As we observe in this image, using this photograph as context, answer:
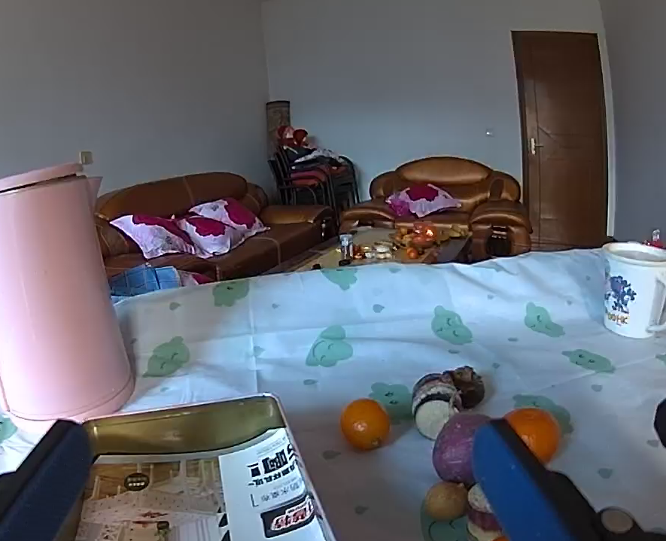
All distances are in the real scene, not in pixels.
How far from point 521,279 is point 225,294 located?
372 millimetres

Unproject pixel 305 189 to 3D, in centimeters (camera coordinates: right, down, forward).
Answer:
(-25.3, -75.2, 425.5)

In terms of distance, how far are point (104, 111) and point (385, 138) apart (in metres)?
2.695

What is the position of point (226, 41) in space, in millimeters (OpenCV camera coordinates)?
(-989, -2259, 4035)

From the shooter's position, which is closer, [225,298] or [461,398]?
[461,398]

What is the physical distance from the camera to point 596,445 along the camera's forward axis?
29.2cm

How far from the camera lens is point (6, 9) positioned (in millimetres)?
1927

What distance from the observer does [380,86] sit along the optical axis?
436.7cm

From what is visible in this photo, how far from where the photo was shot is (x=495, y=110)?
405.7cm

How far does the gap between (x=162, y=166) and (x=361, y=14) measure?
8.597ft

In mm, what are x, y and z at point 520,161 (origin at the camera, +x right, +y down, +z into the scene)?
(1816, -1049, 4091)

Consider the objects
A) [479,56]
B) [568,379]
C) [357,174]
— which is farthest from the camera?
[357,174]

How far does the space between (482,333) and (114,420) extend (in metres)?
0.398

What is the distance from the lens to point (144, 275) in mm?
1607

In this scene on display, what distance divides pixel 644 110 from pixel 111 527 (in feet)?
13.241

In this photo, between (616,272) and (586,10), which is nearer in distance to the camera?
(616,272)

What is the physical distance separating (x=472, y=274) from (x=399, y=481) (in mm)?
341

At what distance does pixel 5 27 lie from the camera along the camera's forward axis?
76.88 inches

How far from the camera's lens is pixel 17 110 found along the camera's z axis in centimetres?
214.2

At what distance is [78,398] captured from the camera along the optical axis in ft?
1.145

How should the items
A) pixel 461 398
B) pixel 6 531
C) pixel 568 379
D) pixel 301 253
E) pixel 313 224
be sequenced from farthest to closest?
pixel 313 224, pixel 301 253, pixel 568 379, pixel 461 398, pixel 6 531

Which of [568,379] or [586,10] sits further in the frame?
[586,10]

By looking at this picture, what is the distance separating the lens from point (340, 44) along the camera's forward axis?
4.385 m
